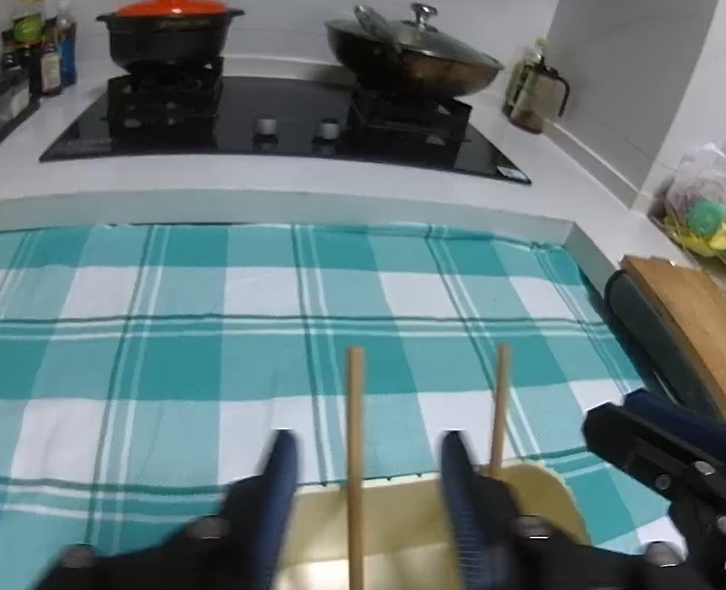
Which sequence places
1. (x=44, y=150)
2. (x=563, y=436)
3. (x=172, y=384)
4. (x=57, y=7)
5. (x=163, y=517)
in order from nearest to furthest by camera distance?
(x=163, y=517) → (x=172, y=384) → (x=563, y=436) → (x=44, y=150) → (x=57, y=7)

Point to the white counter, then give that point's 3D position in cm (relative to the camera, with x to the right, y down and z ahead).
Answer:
(224, 196), at (-15.9, -11.6, 49.0)

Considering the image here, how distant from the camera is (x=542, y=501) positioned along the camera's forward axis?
201 millimetres

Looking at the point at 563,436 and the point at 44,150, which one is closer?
the point at 563,436

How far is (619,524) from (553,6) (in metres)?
1.136

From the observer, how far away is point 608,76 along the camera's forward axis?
76.4 centimetres

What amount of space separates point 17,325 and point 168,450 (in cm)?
22.0

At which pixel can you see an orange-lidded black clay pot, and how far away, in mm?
(168, 30), 528 mm

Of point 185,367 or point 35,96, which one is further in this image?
point 35,96

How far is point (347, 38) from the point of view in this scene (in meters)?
0.619

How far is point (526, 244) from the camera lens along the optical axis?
0.624m

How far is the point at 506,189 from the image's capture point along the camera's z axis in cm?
64.1

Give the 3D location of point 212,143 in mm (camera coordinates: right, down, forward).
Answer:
(-205, -210, 562)

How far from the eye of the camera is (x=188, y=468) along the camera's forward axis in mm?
288

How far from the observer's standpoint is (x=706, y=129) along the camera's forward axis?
2.043 feet

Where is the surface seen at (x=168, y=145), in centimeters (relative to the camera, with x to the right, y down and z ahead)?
(-26.3, -20.7, 54.0)

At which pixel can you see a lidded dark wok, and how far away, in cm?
(415,55), 58.5 cm

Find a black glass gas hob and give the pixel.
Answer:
(291,131)

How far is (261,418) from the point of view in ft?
1.095

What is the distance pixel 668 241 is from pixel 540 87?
0.474 m

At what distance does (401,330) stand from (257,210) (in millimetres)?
224
